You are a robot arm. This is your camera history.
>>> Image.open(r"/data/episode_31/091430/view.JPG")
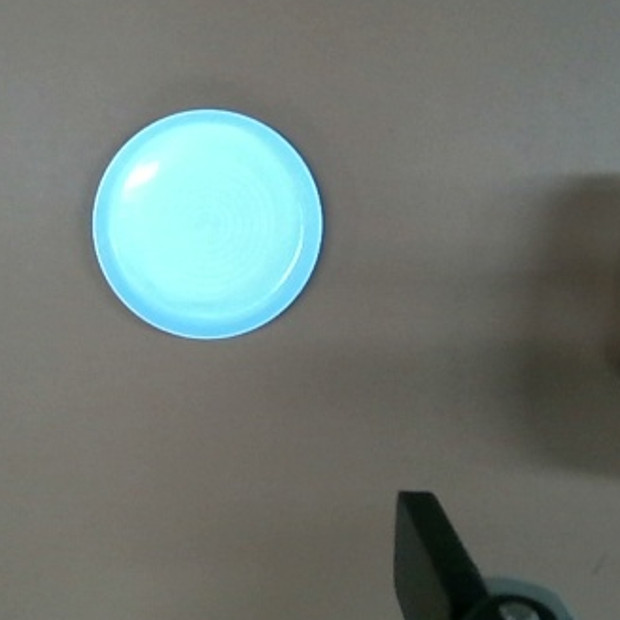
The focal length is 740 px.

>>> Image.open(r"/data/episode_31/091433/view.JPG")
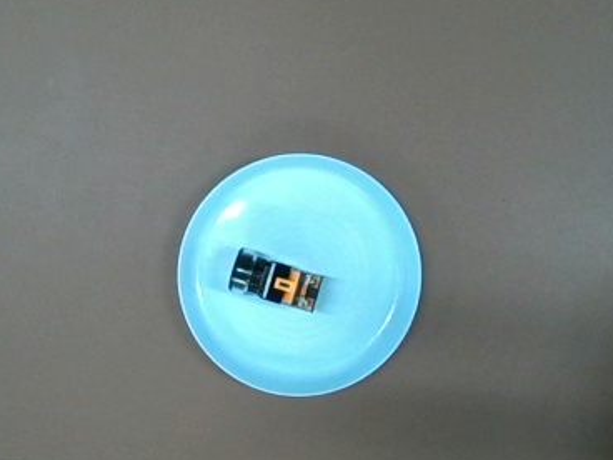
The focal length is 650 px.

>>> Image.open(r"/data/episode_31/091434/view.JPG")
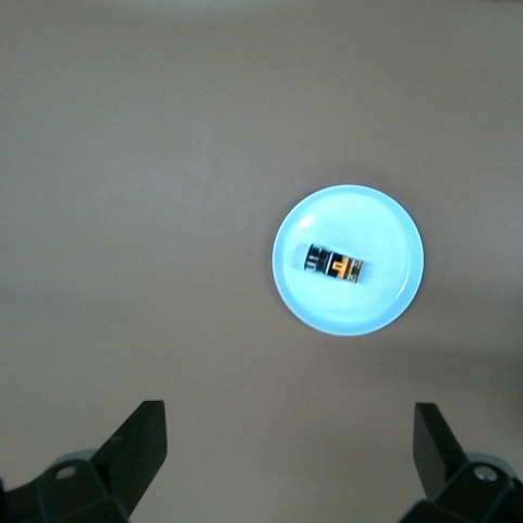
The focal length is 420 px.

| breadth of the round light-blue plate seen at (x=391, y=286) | 187 mm |
